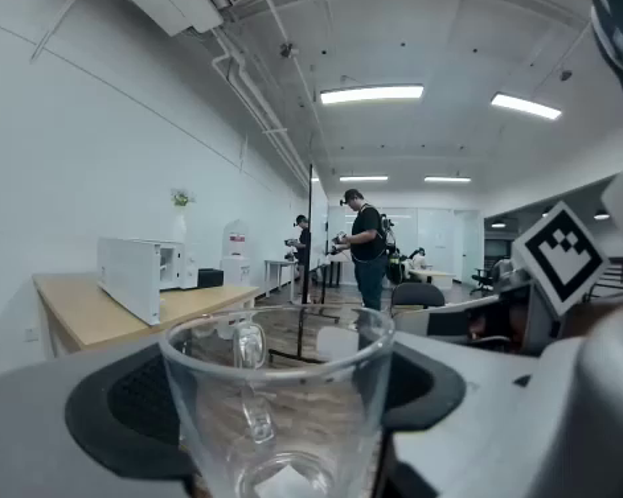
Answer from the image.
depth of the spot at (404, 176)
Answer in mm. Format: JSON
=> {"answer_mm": 5791}
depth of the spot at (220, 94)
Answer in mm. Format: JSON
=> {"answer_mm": 2024}
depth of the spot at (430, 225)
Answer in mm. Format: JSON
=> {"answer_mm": 5700}
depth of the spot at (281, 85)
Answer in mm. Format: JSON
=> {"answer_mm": 2650}
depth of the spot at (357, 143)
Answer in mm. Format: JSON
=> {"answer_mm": 4771}
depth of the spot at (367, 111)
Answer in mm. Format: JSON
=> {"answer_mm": 3527}
